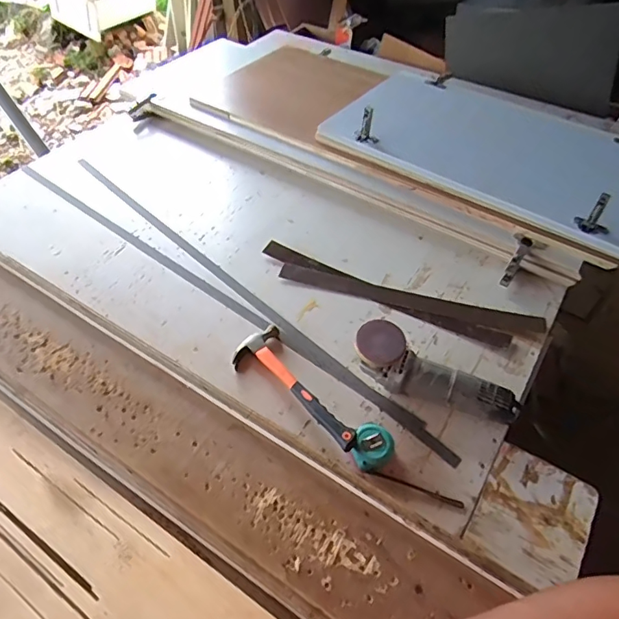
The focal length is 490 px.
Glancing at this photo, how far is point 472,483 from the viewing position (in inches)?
28.45

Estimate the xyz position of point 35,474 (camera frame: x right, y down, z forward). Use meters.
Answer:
(-0.394, 0.238, 0.709)

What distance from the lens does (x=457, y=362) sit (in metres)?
0.86

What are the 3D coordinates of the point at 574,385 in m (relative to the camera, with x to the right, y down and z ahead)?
(0.937, 0.270, 1.744)

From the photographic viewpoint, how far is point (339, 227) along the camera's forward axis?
1.11 metres

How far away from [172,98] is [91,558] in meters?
1.20

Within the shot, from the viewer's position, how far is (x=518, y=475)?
0.74 metres

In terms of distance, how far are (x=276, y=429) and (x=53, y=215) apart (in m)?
0.76

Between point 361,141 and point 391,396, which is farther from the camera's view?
point 361,141

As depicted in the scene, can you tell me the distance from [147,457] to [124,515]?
3.33 inches

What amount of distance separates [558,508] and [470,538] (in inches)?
5.53

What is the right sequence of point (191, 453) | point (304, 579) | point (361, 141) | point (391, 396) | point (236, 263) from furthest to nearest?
point (361, 141)
point (236, 263)
point (391, 396)
point (191, 453)
point (304, 579)

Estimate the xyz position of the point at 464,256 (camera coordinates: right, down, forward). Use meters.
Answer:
(0.324, -0.111, 1.032)

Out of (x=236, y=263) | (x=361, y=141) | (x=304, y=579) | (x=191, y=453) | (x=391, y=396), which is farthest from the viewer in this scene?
(x=361, y=141)

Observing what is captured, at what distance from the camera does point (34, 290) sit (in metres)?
0.94

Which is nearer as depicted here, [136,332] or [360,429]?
[360,429]

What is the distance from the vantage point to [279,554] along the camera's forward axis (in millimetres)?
643

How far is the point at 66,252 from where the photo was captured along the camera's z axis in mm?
1041

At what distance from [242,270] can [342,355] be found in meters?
0.29

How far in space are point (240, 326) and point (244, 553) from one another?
0.40 m

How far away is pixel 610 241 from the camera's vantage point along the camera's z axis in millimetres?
941

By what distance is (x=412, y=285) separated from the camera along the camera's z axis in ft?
3.31

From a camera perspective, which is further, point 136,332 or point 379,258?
point 379,258
